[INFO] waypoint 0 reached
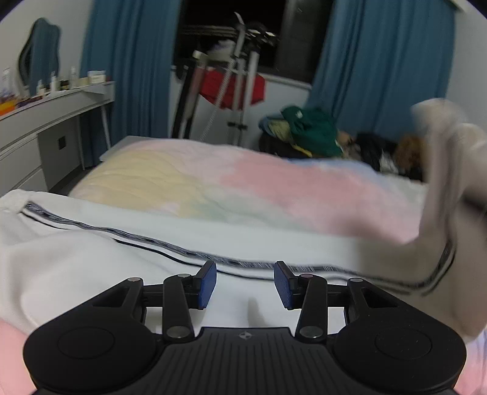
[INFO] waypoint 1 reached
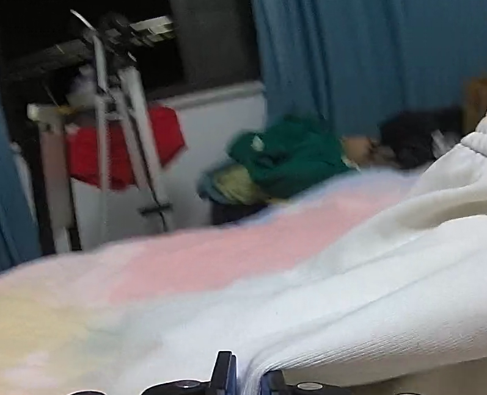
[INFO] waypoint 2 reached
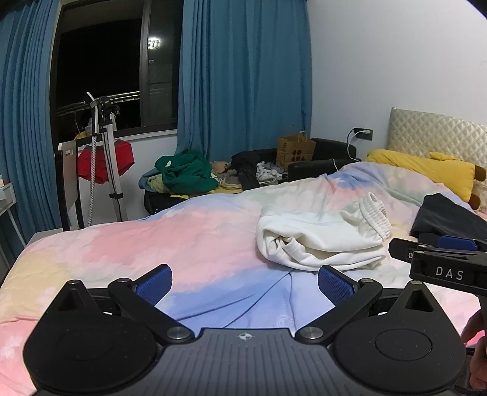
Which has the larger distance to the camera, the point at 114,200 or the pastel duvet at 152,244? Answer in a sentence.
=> In terms of distance to the camera, between the point at 114,200 and the pastel duvet at 152,244 the larger belongs to the point at 114,200.
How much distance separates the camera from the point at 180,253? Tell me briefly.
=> The depth of the point at 180,253 is 0.562 metres.
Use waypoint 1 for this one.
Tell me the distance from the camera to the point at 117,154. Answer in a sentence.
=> The point at 117,154 appears at a camera distance of 1.481 metres.
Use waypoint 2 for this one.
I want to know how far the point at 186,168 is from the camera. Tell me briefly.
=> The point at 186,168 sits 1.551 metres from the camera.
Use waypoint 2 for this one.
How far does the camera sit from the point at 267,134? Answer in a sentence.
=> The point at 267,134 appears at a camera distance of 2.060 metres.
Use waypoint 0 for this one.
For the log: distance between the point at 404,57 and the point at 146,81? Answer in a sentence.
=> From the point at 404,57 to the point at 146,81 it is 2.169 metres.
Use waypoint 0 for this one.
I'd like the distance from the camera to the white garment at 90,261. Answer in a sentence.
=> By my estimate, the white garment at 90,261 is 0.184 metres from the camera.
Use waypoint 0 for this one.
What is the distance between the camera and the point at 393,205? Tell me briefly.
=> The point at 393,205 is at a depth of 0.582 metres.
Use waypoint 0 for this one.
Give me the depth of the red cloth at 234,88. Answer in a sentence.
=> The red cloth at 234,88 lies at roughly 1.227 metres from the camera.
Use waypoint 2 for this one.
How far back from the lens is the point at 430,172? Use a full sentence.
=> The distance from the camera to the point at 430,172 comes out to 0.910 metres.
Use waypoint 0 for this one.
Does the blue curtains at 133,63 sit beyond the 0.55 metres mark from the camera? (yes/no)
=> yes
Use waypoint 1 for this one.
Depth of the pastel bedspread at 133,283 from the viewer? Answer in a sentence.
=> The picture puts the pastel bedspread at 133,283 at a depth of 0.589 metres.
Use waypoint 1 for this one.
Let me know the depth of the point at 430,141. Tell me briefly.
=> The point at 430,141 is at a depth of 1.530 metres.
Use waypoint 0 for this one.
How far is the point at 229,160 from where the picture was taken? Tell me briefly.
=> The depth of the point at 229,160 is 0.575 metres.
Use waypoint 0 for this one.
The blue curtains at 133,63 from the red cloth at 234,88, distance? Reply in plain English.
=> Straight-line distance, the blue curtains at 133,63 to the red cloth at 234,88: 0.960 metres.
